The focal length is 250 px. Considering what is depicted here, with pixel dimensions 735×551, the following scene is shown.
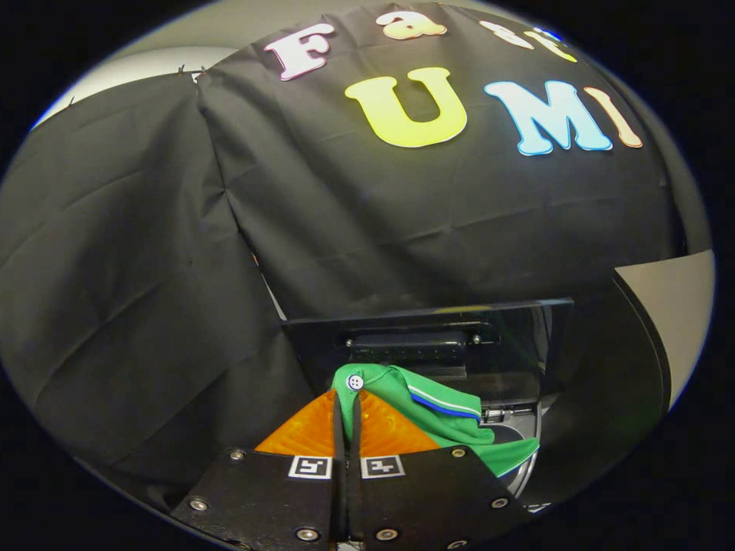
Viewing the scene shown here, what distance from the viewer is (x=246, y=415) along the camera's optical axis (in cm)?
62.3

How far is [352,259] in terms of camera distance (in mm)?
747

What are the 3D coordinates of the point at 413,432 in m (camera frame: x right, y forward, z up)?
(0.022, 0.088, -0.079)

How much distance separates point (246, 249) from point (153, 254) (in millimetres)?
291

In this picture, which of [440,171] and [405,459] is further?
[440,171]

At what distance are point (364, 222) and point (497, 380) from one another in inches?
22.58

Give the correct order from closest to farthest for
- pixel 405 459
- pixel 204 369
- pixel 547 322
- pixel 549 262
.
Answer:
pixel 405 459 < pixel 547 322 < pixel 204 369 < pixel 549 262

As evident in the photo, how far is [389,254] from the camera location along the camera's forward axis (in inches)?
28.78

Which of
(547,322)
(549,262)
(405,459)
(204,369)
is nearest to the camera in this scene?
(405,459)

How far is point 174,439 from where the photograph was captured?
16.27 inches

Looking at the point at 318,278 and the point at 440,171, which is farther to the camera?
the point at 318,278

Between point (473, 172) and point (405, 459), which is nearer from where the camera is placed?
point (405, 459)

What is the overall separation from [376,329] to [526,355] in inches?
7.26

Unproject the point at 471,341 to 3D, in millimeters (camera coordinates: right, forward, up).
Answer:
(114, 248, -81)

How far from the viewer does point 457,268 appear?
0.713m

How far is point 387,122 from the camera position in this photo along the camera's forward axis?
57.9 centimetres

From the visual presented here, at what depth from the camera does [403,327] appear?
263 millimetres

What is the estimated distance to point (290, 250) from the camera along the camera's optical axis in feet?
2.374

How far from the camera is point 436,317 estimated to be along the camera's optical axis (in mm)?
250

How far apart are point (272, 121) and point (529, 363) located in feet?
2.901

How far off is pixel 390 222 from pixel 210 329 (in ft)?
2.045

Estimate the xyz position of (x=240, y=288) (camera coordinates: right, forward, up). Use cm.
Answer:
(-37.4, 67.0, -4.2)

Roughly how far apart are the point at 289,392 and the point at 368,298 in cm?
46.3
